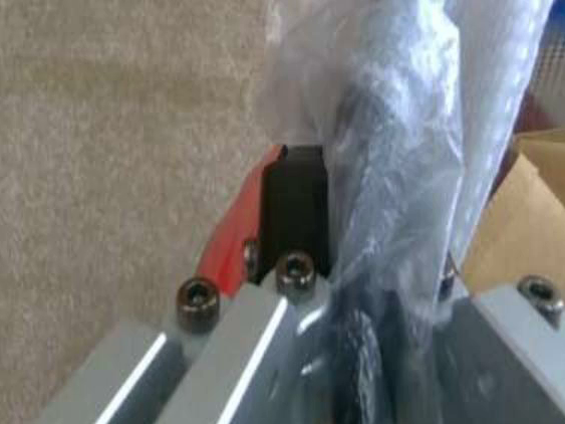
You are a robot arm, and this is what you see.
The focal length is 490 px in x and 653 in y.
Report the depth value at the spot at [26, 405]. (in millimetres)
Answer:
397
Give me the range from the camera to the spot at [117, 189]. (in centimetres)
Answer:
48.8
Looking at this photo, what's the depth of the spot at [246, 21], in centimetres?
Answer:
63.0
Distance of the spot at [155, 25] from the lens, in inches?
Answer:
22.8
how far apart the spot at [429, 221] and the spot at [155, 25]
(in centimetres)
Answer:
53.6
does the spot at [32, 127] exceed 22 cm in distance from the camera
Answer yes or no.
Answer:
yes
